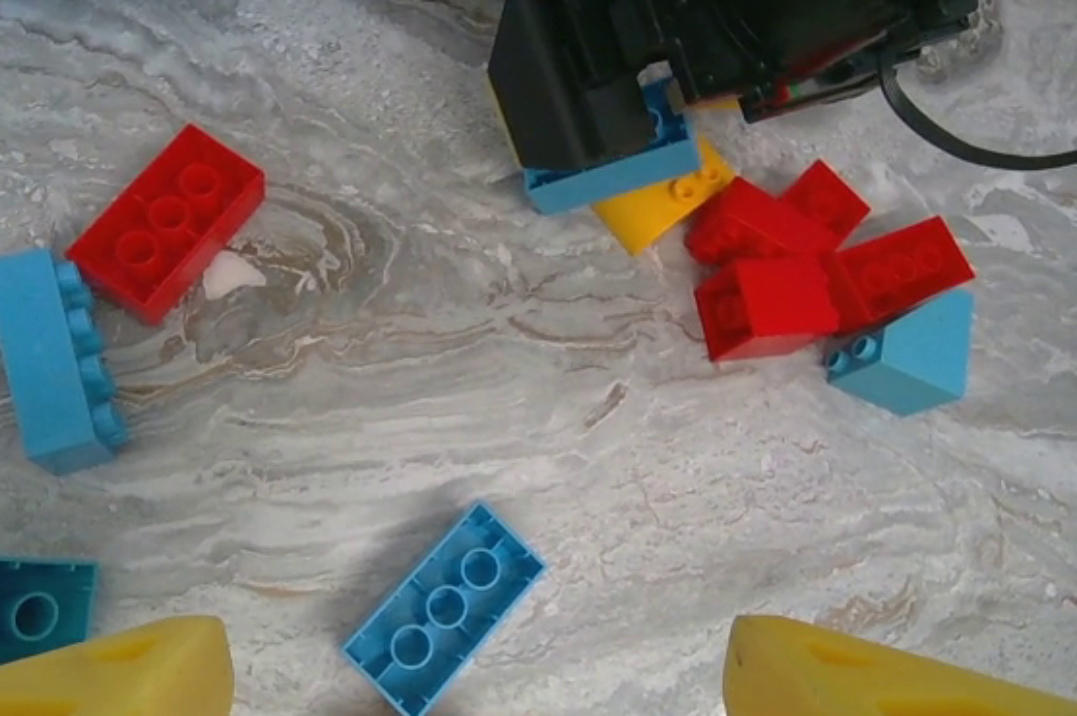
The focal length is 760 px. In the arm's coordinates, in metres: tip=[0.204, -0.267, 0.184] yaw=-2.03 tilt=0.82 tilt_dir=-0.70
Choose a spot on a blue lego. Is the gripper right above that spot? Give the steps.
Blue lego: at (444, 608)
Spot straight below the gripper: (356, 650)
Gap right in the image ≈ 0.027 m
Gap up in the image ≈ 0.012 m
Image right, in the arm's axes = (cos(yaw), sin(yaw)) = (cos(-2.03), sin(-2.03)) = (-0.443, -0.896)
Image up, in the arm's axes = (-sin(yaw), cos(yaw)) = (0.896, -0.443)
Move = gap right × image right + gap up × image up = 0.027 × (-0.443, -0.896) + 0.012 × (0.896, -0.443) = (-0.001, -0.030) m
Goal = tip + move = (0.204, -0.267) + (-0.001, -0.030) = (0.203, -0.297) m
Length of the move = √((-0.001)² + (-0.030)²) = 0.030 m
Lined up (within 0.02 m)? 0.030 ≥ 0.02, so no
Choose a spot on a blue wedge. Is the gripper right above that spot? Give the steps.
Blue wedge: at (909, 349)
Spot straight below the gripper: (356, 650)
Gap right in the image ≈ 0.207 m
Gap up in the image ≈ 0.110 m
Image right, in the arm's axes = (cos(yaw), sin(yaw)) = (cos(-2.03), sin(-2.03)) = (-0.443, -0.896)
Image up, in the arm's axes = (-sin(yaw), cos(yaw)) = (0.896, -0.443)
Move = gap right × image right + gap up × image up = 0.207 × (-0.443, -0.896) + 0.110 × (0.896, -0.443) = (0.007, -0.234) m
Goal = tip + move = (0.204, -0.267) + (0.007, -0.234) = (0.211, -0.501) m
Length of the move = √(0.007² + (-0.234)²) = 0.234 m
Lined up (within 0.02 m)? 0.234 ≥ 0.02, so no
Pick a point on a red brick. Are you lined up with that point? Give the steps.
Red brick: at (167, 221)
Spot straight below the gripper: (356, 650)
Gap right in the image ≈ -0.071 m
Gap up in the image ≈ 0.135 m
Image right, in the arm's axes = (cos(yaw), sin(yaw)) = (cos(-2.03), sin(-2.03)) = (-0.443, -0.896)
Image up, in the arm's axes = (-sin(yaw), cos(yaw)) = (0.896, -0.443)
Move = gap right × image right + gap up × image up = -0.071 × (-0.443, -0.896) + 0.135 × (0.896, -0.443) = (0.152, 0.004) m
Goal = tip + move = (0.204, -0.267) + (0.152, 0.004) = (0.356, -0.263) m
Length of the move = √(0.152² + 0.004²) = 0.152 m
Lined up (within 0.02 m)? 0.152 ≥ 0.02, so no
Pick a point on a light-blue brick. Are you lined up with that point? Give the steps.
Light-blue brick: at (51, 357)
Spot straight below the gripper: (356, 650)
Gap right in the image ≈ -0.095 m
Gap up in the image ≈ 0.080 m
Image right, in the arm's axes = (cos(yaw), sin(yaw)) = (cos(-2.03), sin(-2.03)) = (-0.443, -0.896)
Image up, in the arm's axes = (-sin(yaw), cos(yaw)) = (0.896, -0.443)
Move = gap right × image right + gap up × image up = -0.095 × (-0.443, -0.896) + 0.080 × (0.896, -0.443) = (0.114, 0.050) m
Goal = tip + move = (0.204, -0.267) + (0.114, 0.050) = (0.318, -0.217) m
Length of the move = √(0.114² + 0.050²) = 0.124 m
Lined up (within 0.02 m)? 0.124 ≥ 0.02, so no
